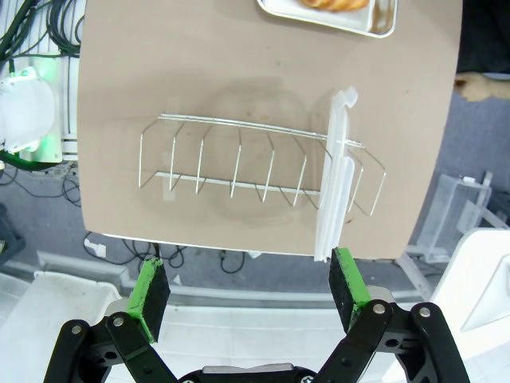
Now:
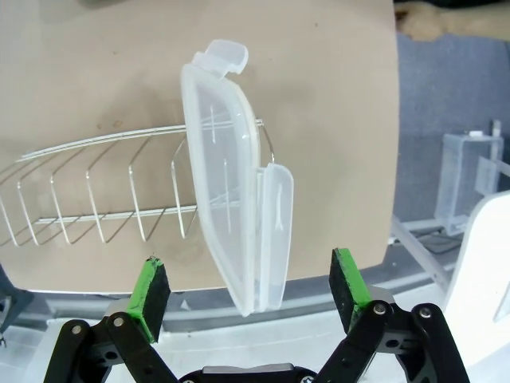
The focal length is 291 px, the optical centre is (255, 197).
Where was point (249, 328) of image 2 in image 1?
[234, 311]
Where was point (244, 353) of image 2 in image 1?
[226, 333]
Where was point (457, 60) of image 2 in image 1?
[468, 113]
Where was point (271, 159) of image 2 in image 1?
[357, 170]
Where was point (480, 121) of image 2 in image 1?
[475, 170]
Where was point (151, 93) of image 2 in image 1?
[296, 104]
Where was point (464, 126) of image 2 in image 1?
[460, 171]
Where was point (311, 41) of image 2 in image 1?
[402, 101]
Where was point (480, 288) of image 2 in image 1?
[457, 298]
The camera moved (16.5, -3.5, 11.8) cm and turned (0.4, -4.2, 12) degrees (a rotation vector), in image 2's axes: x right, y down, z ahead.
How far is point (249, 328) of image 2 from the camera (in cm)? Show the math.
Same point in image 1: (234, 311)
Lens distortion: too large to triangulate
Depth ≈ 147.6 cm
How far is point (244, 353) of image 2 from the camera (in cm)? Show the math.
Same point in image 1: (226, 333)
Lens distortion: too large to triangulate
Depth ≈ 131.9 cm
